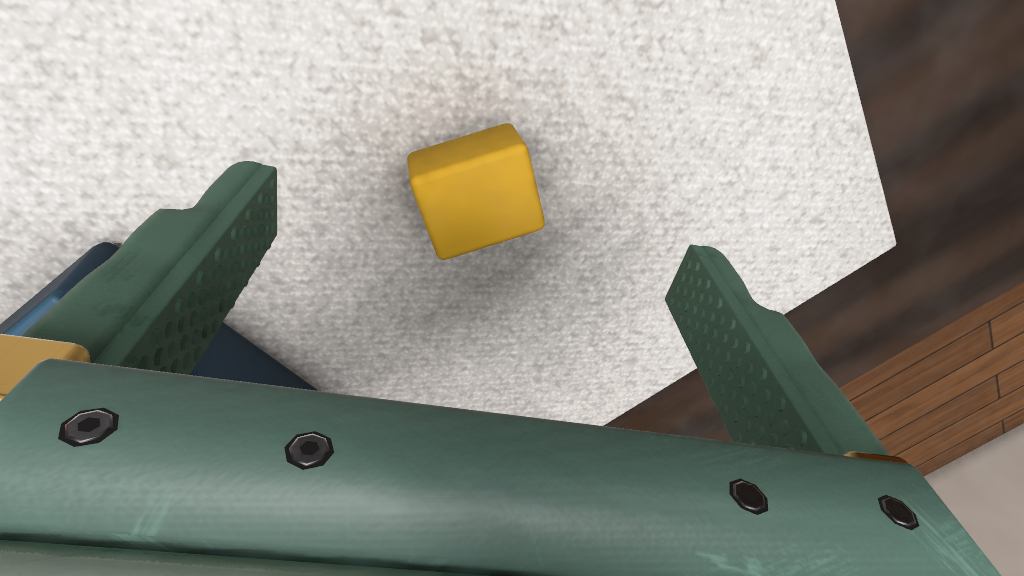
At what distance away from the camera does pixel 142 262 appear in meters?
0.095

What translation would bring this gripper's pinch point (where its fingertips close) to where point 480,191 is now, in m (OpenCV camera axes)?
(-0.005, -0.021, 0.048)

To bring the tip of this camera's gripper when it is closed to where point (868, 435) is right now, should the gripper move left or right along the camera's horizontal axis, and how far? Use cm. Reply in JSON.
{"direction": "right", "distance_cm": 7.1}

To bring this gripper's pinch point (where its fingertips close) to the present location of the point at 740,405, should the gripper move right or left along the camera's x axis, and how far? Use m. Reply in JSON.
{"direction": "right", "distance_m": 0.056}

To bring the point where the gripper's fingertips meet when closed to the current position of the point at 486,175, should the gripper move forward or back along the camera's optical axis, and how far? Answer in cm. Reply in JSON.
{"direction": "forward", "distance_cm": 4.5}

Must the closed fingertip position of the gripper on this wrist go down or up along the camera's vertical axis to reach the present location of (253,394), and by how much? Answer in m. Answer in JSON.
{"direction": "down", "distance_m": 0.025}

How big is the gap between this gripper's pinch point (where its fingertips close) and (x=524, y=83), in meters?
0.089

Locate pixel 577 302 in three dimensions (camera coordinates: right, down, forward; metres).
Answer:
(0.033, 0.007, 0.274)

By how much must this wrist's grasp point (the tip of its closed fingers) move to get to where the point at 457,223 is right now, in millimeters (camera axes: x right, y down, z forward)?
(-14, -10, 53)

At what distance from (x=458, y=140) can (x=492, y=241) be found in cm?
4.1

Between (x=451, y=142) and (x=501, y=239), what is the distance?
1.66 inches

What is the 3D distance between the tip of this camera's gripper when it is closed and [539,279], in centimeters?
11.2

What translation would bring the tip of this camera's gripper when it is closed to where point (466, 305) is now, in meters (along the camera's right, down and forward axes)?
(-0.015, 0.022, 0.110)

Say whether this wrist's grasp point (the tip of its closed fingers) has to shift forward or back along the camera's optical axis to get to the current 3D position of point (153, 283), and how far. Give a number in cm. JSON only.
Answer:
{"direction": "back", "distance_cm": 6.1}

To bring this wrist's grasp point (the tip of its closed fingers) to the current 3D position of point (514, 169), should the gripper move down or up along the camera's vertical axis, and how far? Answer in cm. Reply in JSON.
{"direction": "up", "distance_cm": 2.9}

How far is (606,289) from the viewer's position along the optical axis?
10.77 inches

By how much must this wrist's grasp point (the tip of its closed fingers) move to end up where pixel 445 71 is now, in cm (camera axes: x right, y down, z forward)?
(-1.8, -6.6, 5.2)

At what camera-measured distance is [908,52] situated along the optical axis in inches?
9.62

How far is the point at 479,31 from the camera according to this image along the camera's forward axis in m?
0.199

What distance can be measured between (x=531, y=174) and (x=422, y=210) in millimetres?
42
